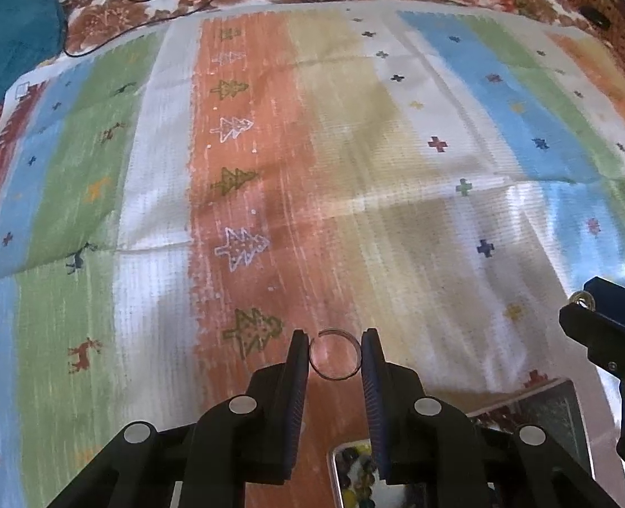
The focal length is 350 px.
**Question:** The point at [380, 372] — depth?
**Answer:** approximately 9.2 centimeters

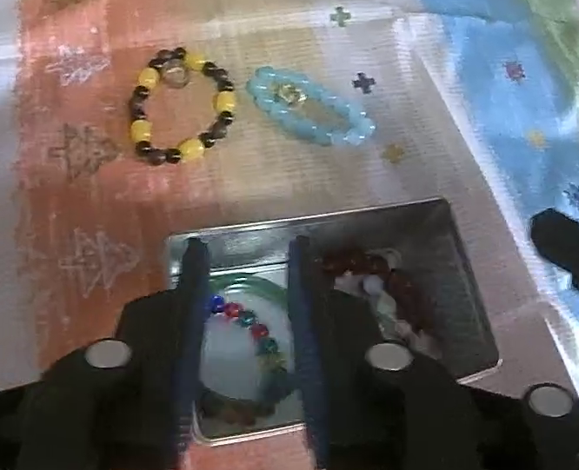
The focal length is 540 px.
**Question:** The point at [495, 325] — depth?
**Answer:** approximately 30.1 centimeters

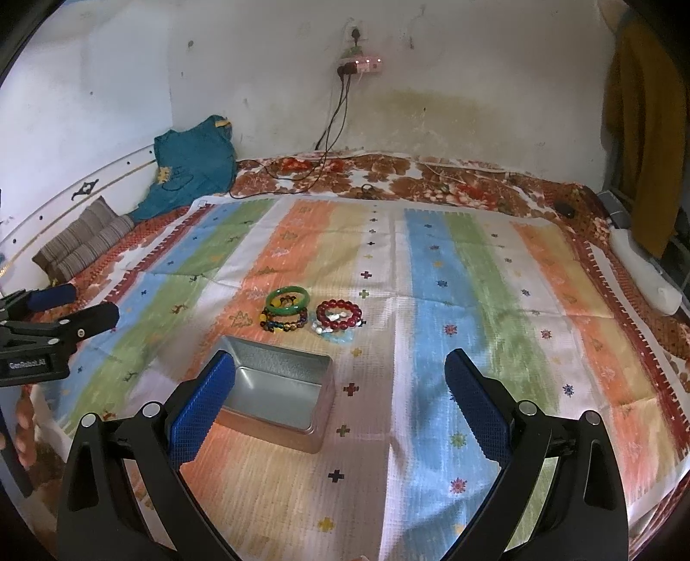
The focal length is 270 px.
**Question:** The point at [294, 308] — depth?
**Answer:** approximately 41.7 centimeters

